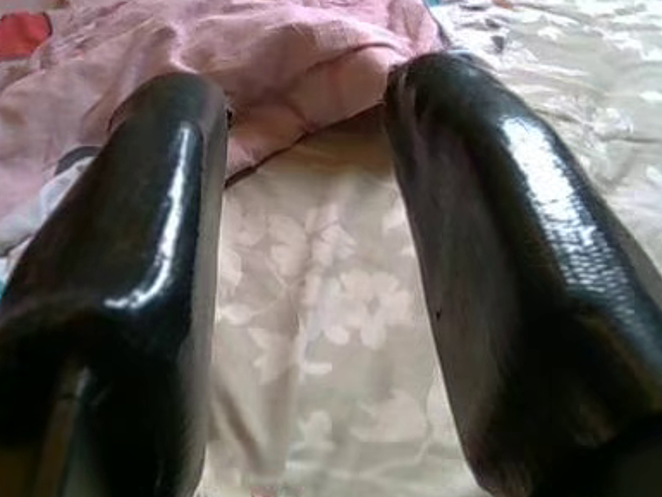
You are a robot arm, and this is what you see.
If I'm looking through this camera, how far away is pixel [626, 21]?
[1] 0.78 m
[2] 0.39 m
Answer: 1
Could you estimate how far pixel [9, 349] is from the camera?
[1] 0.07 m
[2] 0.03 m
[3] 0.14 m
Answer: 1
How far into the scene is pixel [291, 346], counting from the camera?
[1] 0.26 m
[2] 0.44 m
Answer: 2
